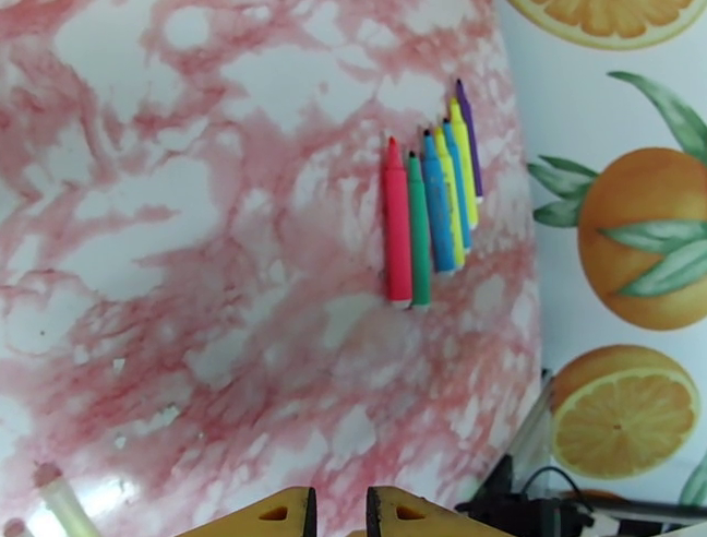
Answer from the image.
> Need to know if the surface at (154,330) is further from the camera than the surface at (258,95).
Nope.
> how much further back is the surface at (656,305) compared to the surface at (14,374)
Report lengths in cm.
42.4 centimetres.
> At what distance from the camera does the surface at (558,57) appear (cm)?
55.9 centimetres.
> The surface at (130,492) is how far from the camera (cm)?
18.3 centimetres.
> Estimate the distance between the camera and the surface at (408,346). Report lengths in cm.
36.0 centimetres.
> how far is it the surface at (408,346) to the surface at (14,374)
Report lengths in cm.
28.2 centimetres.
